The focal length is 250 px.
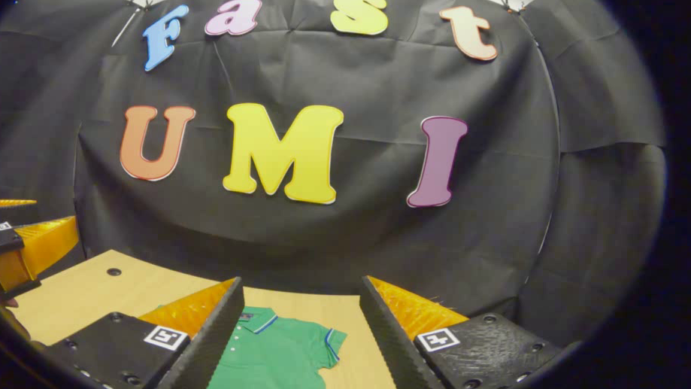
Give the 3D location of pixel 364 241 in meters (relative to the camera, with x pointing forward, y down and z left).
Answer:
(0.731, 0.165, -0.061)

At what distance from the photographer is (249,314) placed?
0.520 meters

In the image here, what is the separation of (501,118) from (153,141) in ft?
3.943

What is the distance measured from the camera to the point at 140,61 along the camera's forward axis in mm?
550

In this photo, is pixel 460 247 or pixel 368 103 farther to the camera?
pixel 460 247

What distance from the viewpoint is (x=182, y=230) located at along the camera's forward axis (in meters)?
0.660

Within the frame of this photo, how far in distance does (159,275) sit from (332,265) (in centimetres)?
57.0

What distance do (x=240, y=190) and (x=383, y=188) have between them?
0.420 metres

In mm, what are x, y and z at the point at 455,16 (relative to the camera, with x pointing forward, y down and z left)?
(607, -741, -478)

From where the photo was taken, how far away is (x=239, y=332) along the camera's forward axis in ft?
1.443

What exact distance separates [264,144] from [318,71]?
30.8cm

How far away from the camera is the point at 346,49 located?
0.639m

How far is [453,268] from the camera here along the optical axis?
2.394 feet

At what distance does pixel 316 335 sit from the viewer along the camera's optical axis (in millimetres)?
503

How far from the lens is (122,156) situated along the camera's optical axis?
573mm

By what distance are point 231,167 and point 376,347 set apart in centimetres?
69.9

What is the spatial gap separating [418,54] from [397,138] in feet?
1.161

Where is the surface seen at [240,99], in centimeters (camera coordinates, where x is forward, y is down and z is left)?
(63.5, -32.9, 31.3)

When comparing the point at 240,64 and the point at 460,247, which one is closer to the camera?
the point at 240,64

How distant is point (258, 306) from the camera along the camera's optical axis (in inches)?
22.85
